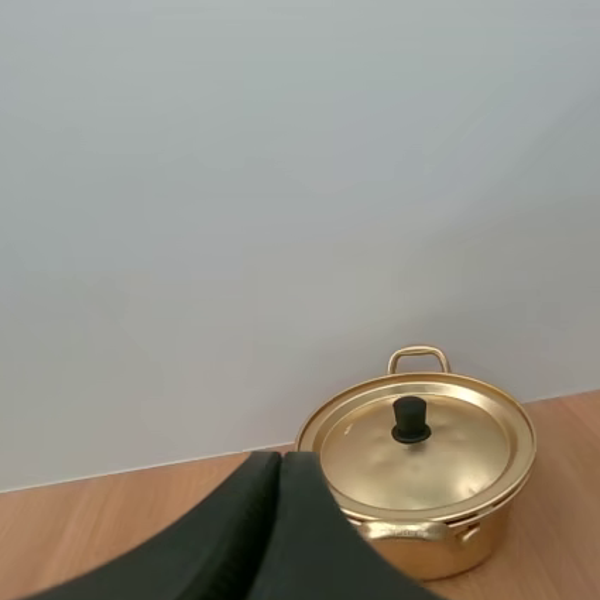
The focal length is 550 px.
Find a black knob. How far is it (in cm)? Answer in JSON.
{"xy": [410, 429], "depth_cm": 38.6}
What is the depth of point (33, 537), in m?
0.453
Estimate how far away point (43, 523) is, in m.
0.468
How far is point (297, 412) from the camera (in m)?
0.519
